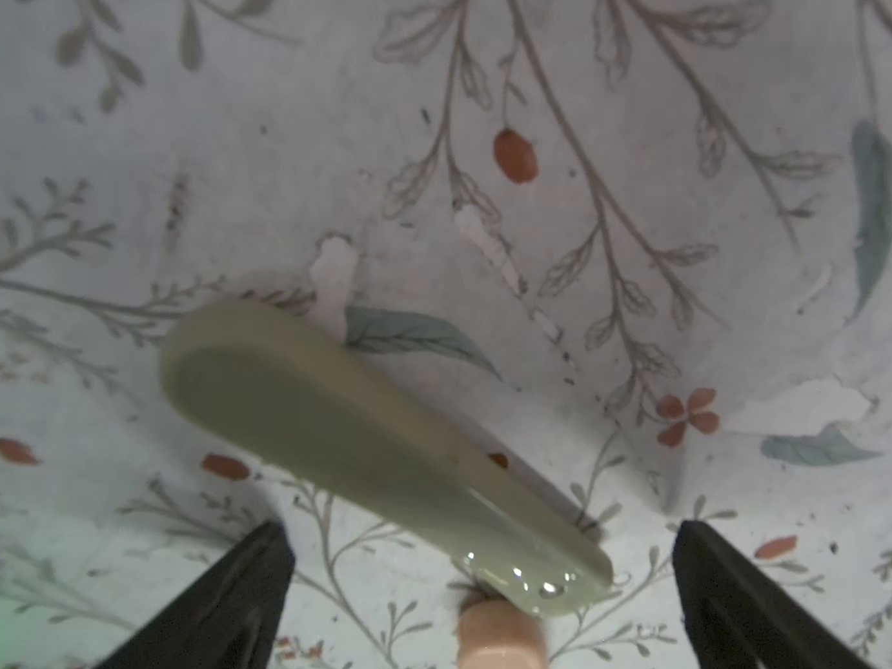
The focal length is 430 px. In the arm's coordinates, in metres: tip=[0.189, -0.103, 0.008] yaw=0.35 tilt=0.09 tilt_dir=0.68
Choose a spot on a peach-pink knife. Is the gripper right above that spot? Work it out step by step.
Peach-pink knife: pixel (503, 648)
Spot straight below the gripper: (492, 546)
Error right in the picture ~ 0.002 m
Error up in the picture ~ -0.026 m
Picture right, in the arm's axes = (cos(yaw), sin(yaw)) = (cos(0.35), sin(0.35)) = (0.939, 0.343)
Picture up, in the arm's axes = (-sin(yaw), cos(yaw)) = (-0.343, 0.939)
Move = error right * picture right + error up * picture up = 0.002 * (0.939, 0.343) + (-0.026) * (-0.343, 0.939) = (0.011, -0.024) m
Goal = tip + move = (0.189, -0.103) + (0.011, -0.024) = (0.200, -0.127) m
Distance to move = sqrt(0.011**2 + (-0.024)**2) = 0.026 m
Lined up (within 0.02 m)? 0.026 >= 0.02, so no
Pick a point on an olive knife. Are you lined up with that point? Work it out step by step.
Olive knife: pixel (371, 441)
Spot straight below the gripper: (492, 546)
Error right in the picture ~ -0.022 m
Error up in the picture ~ 0.034 m
Picture right, in the arm's axes = (cos(yaw), sin(yaw)) = (cos(0.35), sin(0.35)) = (0.939, 0.343)
Picture up, in the arm's axes = (-sin(yaw), cos(yaw)) = (-0.343, 0.939)
Move = error right * picture right + error up * picture up = -0.022 * (0.939, 0.343) + 0.034 * (-0.343, 0.939) = (-0.032, 0.024) m
Goal = tip + move = (0.189, -0.103) + (-0.032, 0.024) = (0.157, -0.079) m
Distance to move = sqrt((-0.032)**2 + 0.024**2) = 0.040 m
Lined up (within 0.02 m)? 0.040 >= 0.02, so no
